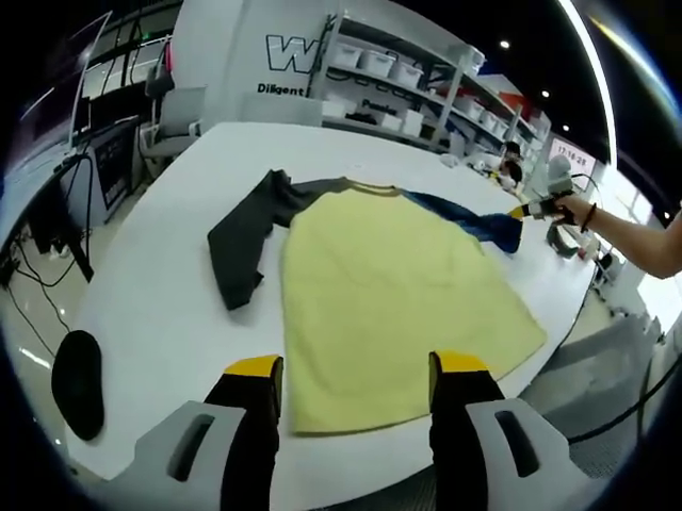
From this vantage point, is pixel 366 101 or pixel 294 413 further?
pixel 366 101

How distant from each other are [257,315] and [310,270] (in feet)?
0.257

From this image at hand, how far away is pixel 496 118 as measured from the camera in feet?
7.518

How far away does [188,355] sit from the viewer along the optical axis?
0.139m

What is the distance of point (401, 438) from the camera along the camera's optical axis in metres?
0.130

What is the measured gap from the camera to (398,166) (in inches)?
27.49

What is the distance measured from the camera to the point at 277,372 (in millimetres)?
86

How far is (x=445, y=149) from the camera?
8.013ft

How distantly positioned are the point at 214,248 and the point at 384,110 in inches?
120.39

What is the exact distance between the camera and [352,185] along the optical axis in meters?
0.448

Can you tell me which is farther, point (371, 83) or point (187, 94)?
point (371, 83)

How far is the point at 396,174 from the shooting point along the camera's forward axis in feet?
2.042

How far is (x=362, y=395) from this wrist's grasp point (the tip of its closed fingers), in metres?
0.069

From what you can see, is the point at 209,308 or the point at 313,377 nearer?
the point at 313,377

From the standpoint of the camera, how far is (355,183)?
461mm

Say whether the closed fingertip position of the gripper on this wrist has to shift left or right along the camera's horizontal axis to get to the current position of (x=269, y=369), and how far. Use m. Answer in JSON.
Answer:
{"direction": "left", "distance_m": 0.030}

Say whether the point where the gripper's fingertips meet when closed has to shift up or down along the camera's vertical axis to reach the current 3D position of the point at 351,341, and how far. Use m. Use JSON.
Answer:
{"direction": "down", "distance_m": 0.026}

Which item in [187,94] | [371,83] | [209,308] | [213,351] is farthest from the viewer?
[371,83]

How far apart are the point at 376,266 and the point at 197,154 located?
1.769 ft

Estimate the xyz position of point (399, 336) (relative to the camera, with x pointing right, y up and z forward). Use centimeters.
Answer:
(5.2, -7.9, 20.6)

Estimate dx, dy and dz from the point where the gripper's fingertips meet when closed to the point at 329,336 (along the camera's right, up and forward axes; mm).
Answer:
(-11, -21, 65)

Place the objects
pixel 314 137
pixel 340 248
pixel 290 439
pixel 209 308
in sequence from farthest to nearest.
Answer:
1. pixel 314 137
2. pixel 340 248
3. pixel 209 308
4. pixel 290 439

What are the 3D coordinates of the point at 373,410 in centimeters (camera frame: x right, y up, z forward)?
(2.2, -12.1, 14.6)

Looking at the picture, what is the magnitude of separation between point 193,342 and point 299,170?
41.4 cm

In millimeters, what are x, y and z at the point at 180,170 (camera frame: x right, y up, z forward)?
(-361, 184, 372)

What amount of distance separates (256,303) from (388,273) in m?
0.157

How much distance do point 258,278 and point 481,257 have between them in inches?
14.54
